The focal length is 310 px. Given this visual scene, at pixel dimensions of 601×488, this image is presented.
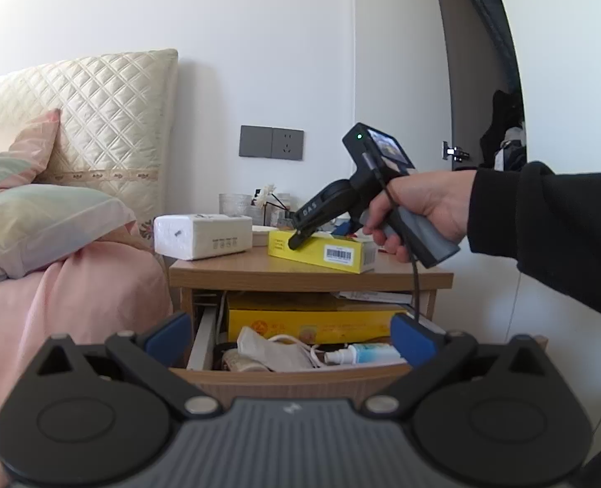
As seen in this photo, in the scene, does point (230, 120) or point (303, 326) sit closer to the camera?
point (303, 326)

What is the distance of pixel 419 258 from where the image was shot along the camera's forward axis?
30.5 cm

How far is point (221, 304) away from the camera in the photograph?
42.7 centimetres

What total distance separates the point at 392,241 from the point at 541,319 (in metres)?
0.516

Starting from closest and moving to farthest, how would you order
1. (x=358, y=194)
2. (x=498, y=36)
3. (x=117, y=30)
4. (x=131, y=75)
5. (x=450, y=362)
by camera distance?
(x=450, y=362) → (x=358, y=194) → (x=131, y=75) → (x=117, y=30) → (x=498, y=36)

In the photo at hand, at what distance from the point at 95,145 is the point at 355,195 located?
59.8 centimetres

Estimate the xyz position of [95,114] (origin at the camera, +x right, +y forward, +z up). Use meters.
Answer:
(-0.479, 0.554, 0.304)

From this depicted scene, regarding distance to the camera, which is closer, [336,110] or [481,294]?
[481,294]

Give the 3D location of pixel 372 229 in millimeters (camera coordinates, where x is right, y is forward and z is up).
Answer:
(84, 351, 17)

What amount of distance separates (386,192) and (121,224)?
16.44 inches

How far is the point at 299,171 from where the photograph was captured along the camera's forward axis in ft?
2.699

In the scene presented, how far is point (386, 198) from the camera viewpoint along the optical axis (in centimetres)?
32.1

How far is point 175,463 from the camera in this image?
40mm

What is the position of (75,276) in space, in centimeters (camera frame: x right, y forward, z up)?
(-28.8, 31.5, -4.2)

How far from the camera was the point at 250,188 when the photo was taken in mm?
801

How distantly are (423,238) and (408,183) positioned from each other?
5.8 centimetres

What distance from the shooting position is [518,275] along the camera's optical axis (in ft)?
1.988

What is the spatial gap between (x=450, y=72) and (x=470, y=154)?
29.6cm

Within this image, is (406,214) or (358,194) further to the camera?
(358,194)

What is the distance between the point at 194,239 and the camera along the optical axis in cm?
38.8

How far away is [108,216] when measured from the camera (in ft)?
1.395

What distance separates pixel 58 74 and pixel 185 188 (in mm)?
508

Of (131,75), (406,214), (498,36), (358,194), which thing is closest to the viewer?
(406,214)
